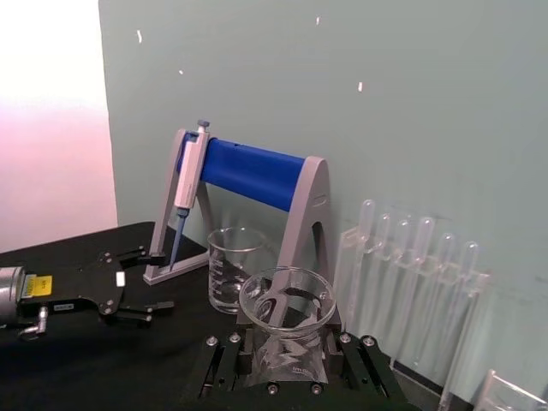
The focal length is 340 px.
Query: Tell me how far into the scene pixel column 443, row 364 sits, measured from the camera. Measure in cm. Roughly is fine. Answer in JSON.
Result: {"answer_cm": 42}
Query: Determine whether pixel column 38, row 224 is positioned at a distance of less than 200 cm from the camera. Answer in JSON.
Result: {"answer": true}
Query: In this picture, how far from the camera is pixel column 521, row 152, in cm? Roughly is fine. Answer in JSON.
Result: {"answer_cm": 33}
Query: From the camera, how far is pixel column 449, row 360, in cm? Roughly is fine. Answer in JSON.
Result: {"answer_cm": 42}
